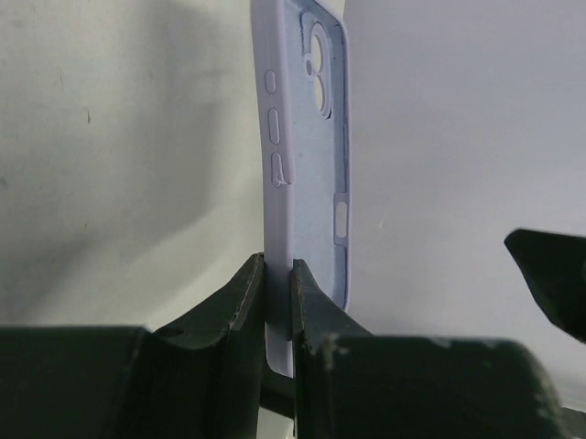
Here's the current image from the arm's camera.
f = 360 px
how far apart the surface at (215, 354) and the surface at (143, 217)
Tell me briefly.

Straight line: 0.134 metres.

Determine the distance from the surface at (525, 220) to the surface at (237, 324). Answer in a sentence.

I get 0.584 metres.

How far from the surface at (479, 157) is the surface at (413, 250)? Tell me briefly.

Roughly 0.180 metres.

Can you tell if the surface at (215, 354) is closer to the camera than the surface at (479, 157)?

Yes.

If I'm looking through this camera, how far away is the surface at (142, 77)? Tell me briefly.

0.151 metres from the camera.

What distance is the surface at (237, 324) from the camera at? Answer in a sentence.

The surface at (237, 324) sits about 0.081 metres away.

